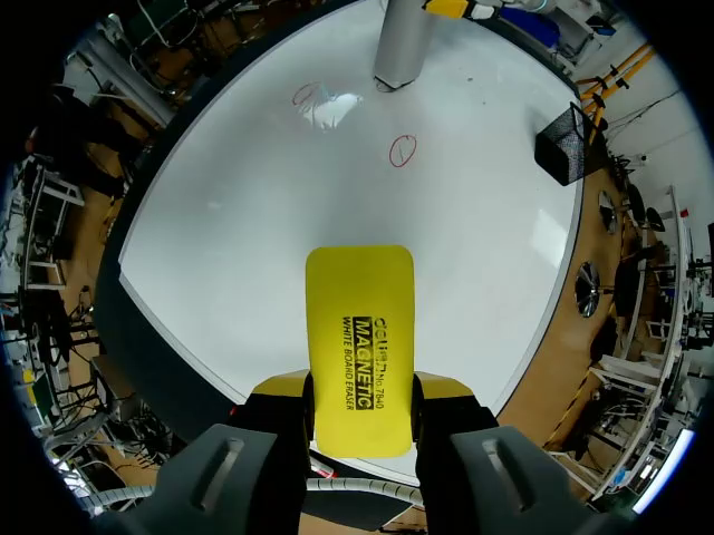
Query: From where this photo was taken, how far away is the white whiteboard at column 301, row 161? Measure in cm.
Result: roughly 23.7 centimetres
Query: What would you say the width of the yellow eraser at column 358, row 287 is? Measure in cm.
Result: roughly 4.3 centimetres
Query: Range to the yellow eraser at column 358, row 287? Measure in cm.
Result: roughly 9.6 centimetres
